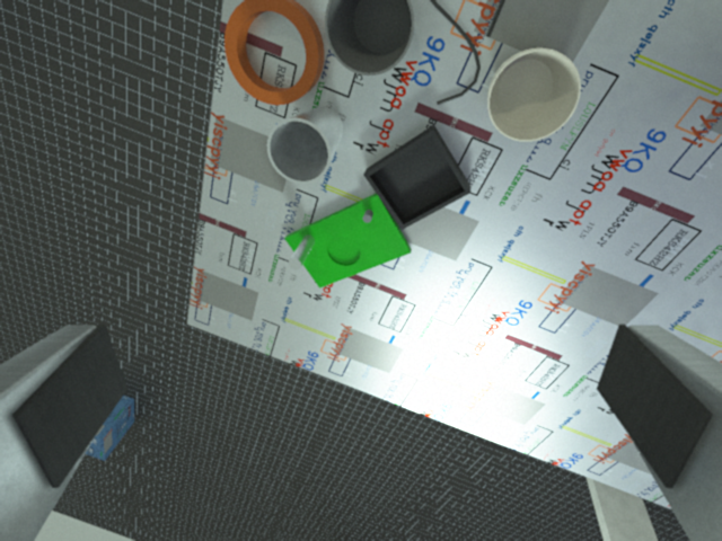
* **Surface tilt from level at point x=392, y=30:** 0 degrees
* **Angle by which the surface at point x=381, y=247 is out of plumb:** 90 degrees
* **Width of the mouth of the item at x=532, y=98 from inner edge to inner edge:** 0.077 m
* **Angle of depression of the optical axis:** 55 degrees
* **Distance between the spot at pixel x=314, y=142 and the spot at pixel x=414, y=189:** 0.135 m
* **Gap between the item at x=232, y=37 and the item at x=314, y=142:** 0.015 m
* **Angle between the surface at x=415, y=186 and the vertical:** 90 degrees
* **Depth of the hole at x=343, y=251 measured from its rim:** 0.004 m
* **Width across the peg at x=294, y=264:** 0.017 m
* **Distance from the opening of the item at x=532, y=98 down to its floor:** 0.051 m
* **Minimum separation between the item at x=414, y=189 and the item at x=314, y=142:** 0.044 m
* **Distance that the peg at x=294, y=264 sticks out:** 0.062 m
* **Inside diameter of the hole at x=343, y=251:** 0.046 m
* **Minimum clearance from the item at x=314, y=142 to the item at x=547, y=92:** 0.154 m
